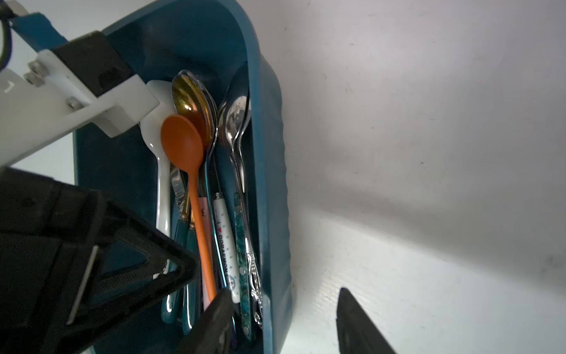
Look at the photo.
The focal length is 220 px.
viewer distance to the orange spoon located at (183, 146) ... 179 mm
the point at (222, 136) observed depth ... 174 mm
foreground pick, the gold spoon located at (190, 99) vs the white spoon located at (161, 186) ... the gold spoon
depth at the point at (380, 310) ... 147 mm
